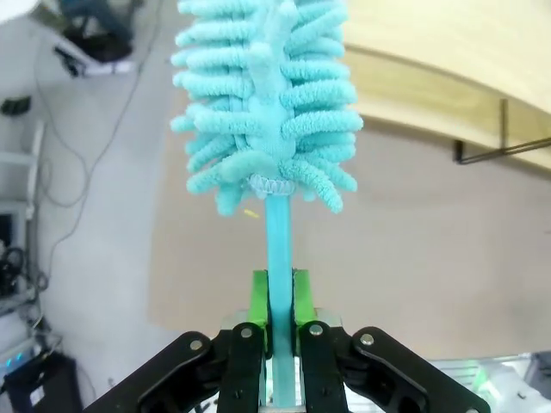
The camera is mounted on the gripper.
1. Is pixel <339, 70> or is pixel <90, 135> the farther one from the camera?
Pixel <90, 135>.
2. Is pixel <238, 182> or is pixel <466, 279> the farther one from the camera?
Pixel <466, 279>.
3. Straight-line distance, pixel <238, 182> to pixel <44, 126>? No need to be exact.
7 ft.
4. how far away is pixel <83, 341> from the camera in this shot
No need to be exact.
5 ft.
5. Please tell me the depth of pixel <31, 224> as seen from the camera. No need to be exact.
5 ft.
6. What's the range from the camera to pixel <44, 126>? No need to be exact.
5 ft.
